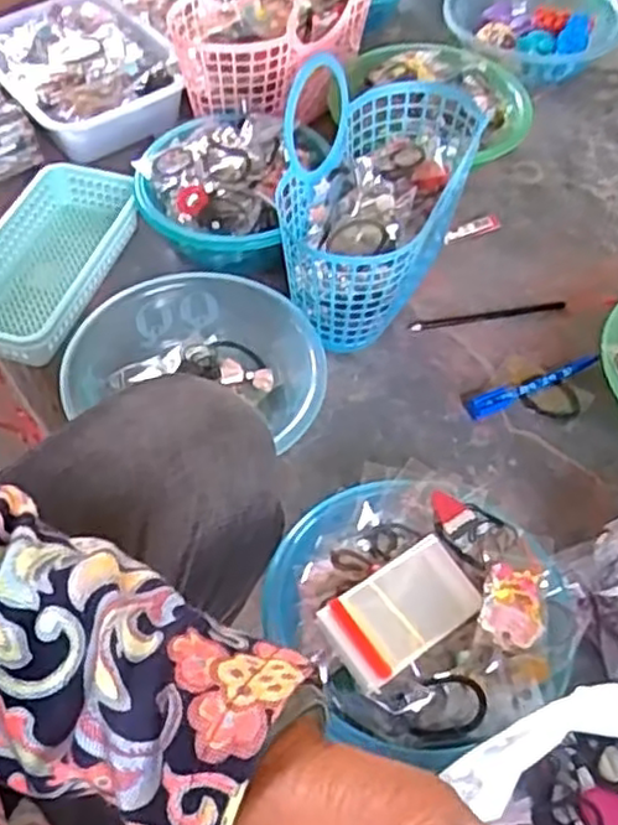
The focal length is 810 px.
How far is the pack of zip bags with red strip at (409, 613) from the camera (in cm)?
59.0
